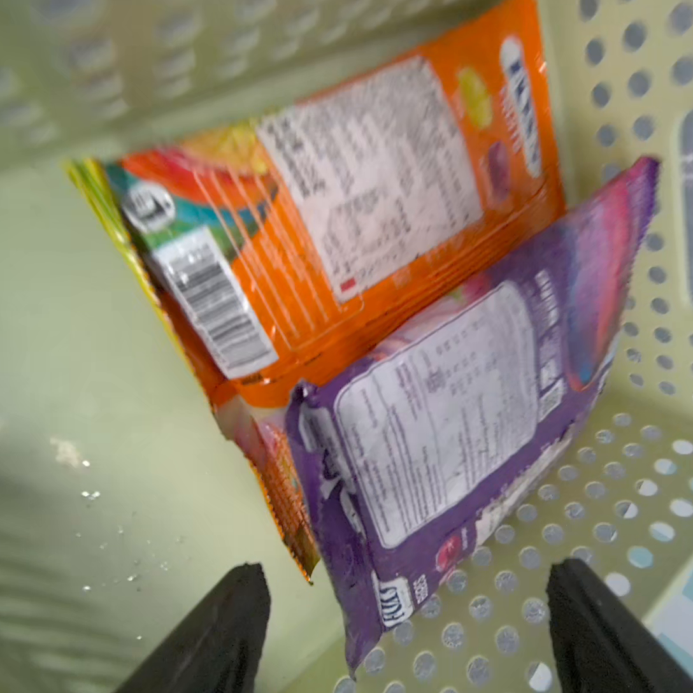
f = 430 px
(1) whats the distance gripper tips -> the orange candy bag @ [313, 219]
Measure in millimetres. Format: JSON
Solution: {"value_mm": 88}
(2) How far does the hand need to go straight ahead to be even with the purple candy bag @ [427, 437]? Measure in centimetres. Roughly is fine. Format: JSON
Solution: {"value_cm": 3}
